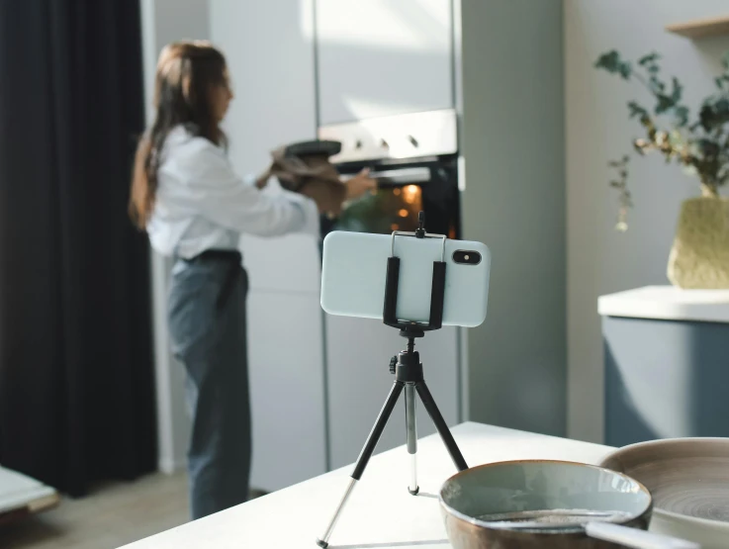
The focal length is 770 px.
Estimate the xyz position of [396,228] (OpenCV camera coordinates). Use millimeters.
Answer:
(102, -147, 2473)

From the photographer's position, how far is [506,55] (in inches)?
93.9

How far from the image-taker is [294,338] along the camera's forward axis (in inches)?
108

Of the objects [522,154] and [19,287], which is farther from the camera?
[19,287]

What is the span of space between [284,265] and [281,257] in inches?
1.3

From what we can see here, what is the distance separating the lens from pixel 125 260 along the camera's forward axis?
3.28m

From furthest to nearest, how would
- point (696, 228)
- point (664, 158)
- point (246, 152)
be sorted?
1. point (246, 152)
2. point (664, 158)
3. point (696, 228)

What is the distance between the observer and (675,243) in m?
2.12

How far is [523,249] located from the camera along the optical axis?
249 centimetres

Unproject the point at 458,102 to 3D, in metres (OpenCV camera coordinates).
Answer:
(0.28, -0.51, 2.26)

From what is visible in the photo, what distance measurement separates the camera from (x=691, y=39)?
7.90 feet

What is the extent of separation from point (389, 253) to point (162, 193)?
1.61 m

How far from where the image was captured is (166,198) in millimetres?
2236

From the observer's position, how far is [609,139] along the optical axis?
103 inches

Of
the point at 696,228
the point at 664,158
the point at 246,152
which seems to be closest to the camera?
the point at 696,228

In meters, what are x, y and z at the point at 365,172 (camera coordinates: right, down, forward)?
(0.00, -0.32, 2.39)

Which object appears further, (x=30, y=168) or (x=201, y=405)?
(x=30, y=168)

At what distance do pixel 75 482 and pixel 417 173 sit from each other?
1883 millimetres

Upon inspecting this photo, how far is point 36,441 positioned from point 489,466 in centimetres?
281

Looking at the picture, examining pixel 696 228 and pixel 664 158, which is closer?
pixel 696 228

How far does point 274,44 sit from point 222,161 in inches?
30.4

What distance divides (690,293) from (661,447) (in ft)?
4.86

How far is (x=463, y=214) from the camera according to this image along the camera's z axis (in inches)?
89.3
